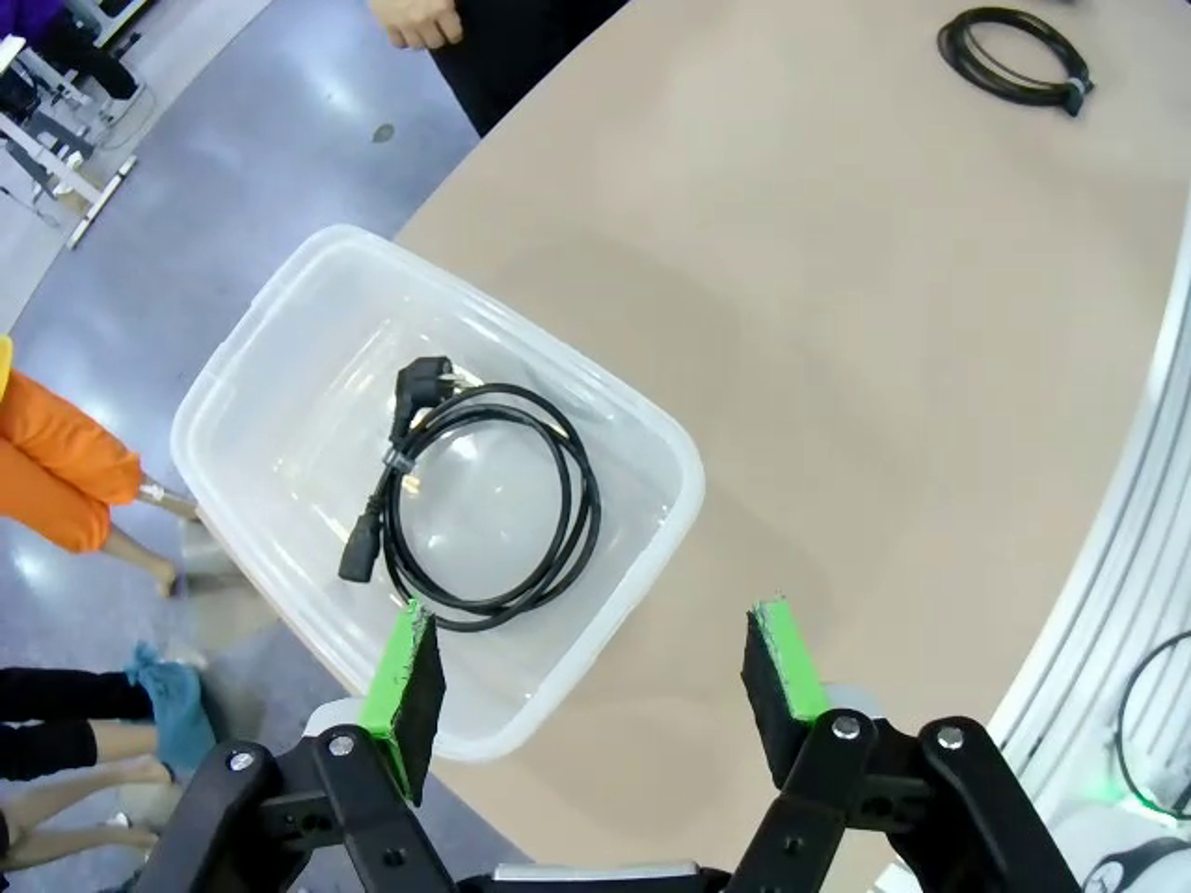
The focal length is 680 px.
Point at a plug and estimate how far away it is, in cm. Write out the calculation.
Pixel: (428, 380)
Opposite edges: (393, 416), (449, 359)
Size in the image = √((449 − 393)² + (416 − 359)²) = 80 px
Real size ≈ 5.6 cm
Distance from the camera = focal length × real size / size in the image = 680 × 5.6 / 80 = 47.6 cm
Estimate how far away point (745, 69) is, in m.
0.54
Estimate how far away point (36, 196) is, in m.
2.41
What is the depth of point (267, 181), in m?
1.98
